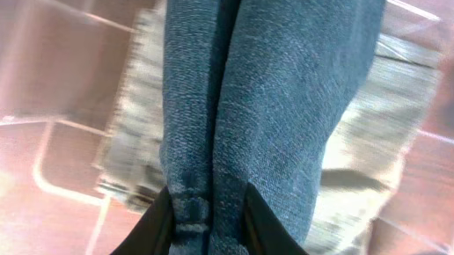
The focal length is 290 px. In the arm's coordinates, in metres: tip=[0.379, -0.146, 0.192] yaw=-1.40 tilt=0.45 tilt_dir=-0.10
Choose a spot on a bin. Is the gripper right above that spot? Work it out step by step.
Bin: pixel (62, 142)
Spot straight below the gripper: (210, 199)
Gap right in the picture ≈ -0.126 m
Gap up in the picture ≈ -0.015 m (measured in the arm's xy plane; from this camera angle, the point appears above the landing spot)
Picture right, in the arm's axes = (cos(yaw), sin(yaw)) = (cos(-1.40), sin(-1.40)) = (0.170, -0.985)
Picture up, in the arm's axes = (-sin(yaw), cos(yaw)) = (0.985, 0.170)
Move = gap right × picture right + gap up × picture up = -0.126 × (0.170, -0.985) + (-0.015) × (0.985, 0.170) = (-0.036, 0.122) m
Goal = tip + move = (0.379, -0.146) + (-0.036, 0.122) = (0.343, -0.024) m
Distance to move = √((-0.036)² + 0.122²) = 0.127 m
Lined up (within 0.02 m)? 0.127 ≥ 0.02, so no
